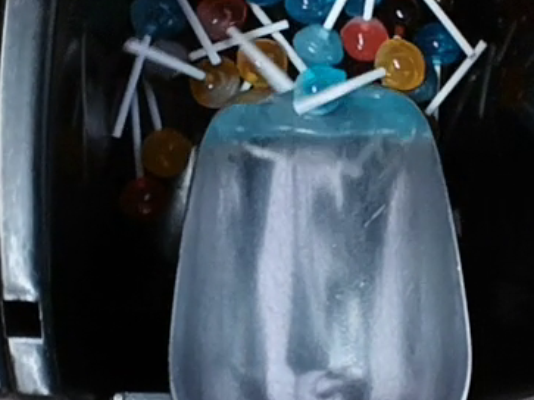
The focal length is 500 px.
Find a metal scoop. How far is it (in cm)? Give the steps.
Location: (321, 336)
Edges: (171, 370), (468, 341)
Apparent size = √((468 - 171)² + (370 - 341)²) = 298 px
Real size ≈ 5.8 cm
Distance = focal length × real size / apparent size = 500 × 5.8 / 298 = 9.7 cm
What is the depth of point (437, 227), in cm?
10.9
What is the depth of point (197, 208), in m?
0.11
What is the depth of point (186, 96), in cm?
13.8
